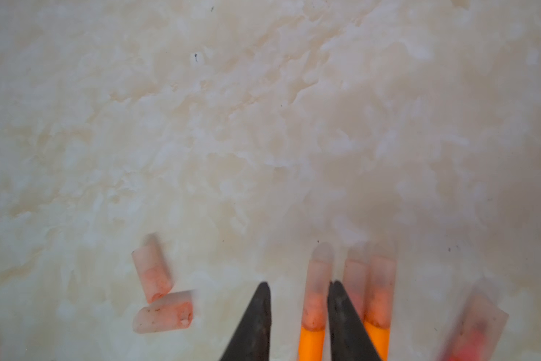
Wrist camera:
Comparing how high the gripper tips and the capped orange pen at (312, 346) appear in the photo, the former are higher.
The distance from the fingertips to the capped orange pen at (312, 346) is 3 in.
